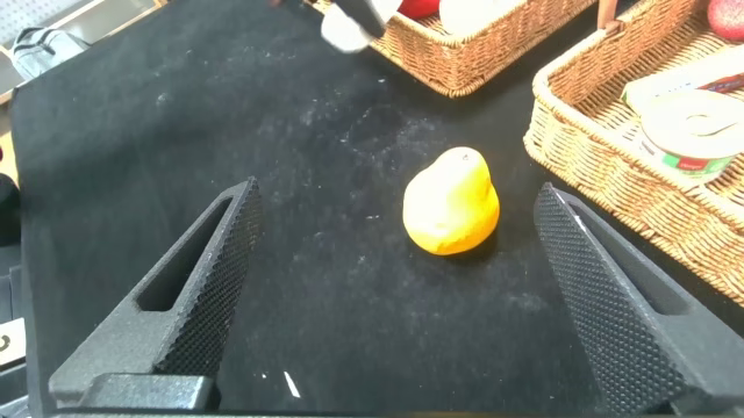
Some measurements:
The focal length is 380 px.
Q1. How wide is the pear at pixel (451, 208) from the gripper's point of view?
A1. around 2.8 inches

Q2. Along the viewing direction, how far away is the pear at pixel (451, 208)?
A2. around 10.3 inches

